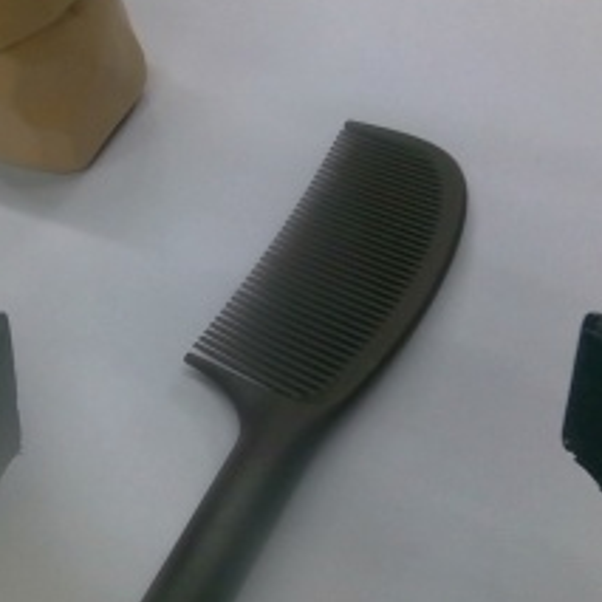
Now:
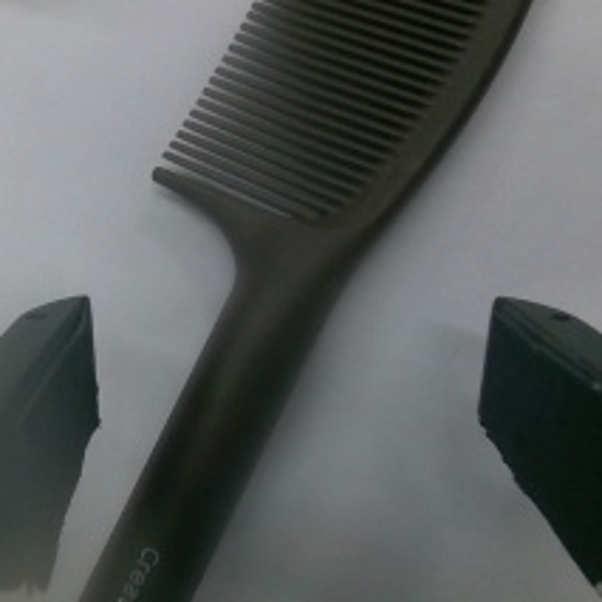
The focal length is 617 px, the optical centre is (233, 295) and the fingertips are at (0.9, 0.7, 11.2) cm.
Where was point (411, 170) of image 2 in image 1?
[370, 367]
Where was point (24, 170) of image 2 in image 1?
[85, 348]
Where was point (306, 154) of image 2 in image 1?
[295, 351]
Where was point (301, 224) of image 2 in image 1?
[289, 400]
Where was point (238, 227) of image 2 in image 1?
[244, 400]
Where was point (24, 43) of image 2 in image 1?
[100, 259]
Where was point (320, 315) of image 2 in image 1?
[299, 469]
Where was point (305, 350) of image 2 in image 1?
[287, 497]
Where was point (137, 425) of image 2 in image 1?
[146, 549]
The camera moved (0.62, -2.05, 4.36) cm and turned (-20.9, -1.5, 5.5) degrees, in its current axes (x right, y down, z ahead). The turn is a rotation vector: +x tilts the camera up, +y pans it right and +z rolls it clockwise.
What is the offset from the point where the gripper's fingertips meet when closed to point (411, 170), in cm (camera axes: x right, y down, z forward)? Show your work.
Same point in image 1: (370, 367)
Lens distortion: small
With the camera's turn undone = (370, 367) rotated by (20.9, 1.5, -5.5) degrees = (387, 123)
Disparity in y = 123 - 170 = -47 px
Pixels from centre = 123 - 295 = -172 px
Depth = (focal length × move down - pixels from centre × move ahead) / disparity = (617 × (-2.05) - (-172) × 4.36) / (-47) = (-1264.85 - (-749.92)) / (-47) = -514.93 / (-47) = 11.0 cm
Right of the camera = (x - centre x) × depth / focal length = (411 - 233) × 11.0 / 617 = 3.2 cm
Down from the camera = (y - centre y) × depth / focal length = (170 - 295) × 11.0 / 617 = -2.2 cm
Offset = (right, down, depth) - fingertips = (3.2, -2.2, 11.0) - (0.9, 0.7, 11.2) = (2.3, -2.9, -0.2) cm
Would closing now pinch that exact spot? no
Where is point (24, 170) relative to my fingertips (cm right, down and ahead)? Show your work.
Same point in image 1: (85, 348)
Lens distortion: small
With the camera's turn undone = (85, 348) rotated by (20.9, 1.5, -5.5) degrees = (92, 133)
Disparity in x = 92 - 24 = 68 px
Pixels from centre = 92 - 233 = -141 px
Depth = (focal length × move right - pixels from centre × move ahead) / disparity = (617 × 0.62 - (-141) × 4.36) / 68 = (382.54 - (-614.76)) / 68 = 997.3 / 68 = 14.7 cm
Right of the camera = (x - centre x) × depth / focal length = (24 - 233) × 14.7 / 617 = -5.0 cm
Down from the camera = (y - centre y) × depth / focal length = (170 - 295) × 14.7 / 617 = -3.0 cm
Offset = (right, down, depth) - fingertips = (-5.0, -3.0, 14.7) - (0.9, 0.7, 11.2) = (-5.9, -3.7, 3.5) cm
Would closing now pinch that exact spot? no
